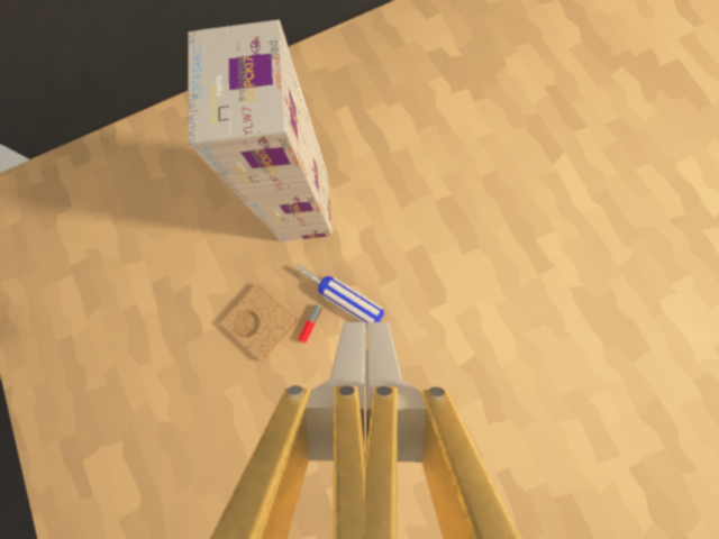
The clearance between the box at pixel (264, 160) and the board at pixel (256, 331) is 5.9 cm.
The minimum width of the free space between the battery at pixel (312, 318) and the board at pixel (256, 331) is 1.1 cm.
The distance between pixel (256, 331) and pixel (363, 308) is 12.9 cm.
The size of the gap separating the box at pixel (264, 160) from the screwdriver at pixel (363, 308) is 3.4 cm.
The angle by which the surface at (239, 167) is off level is 90°.
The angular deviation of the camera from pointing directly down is 12°.
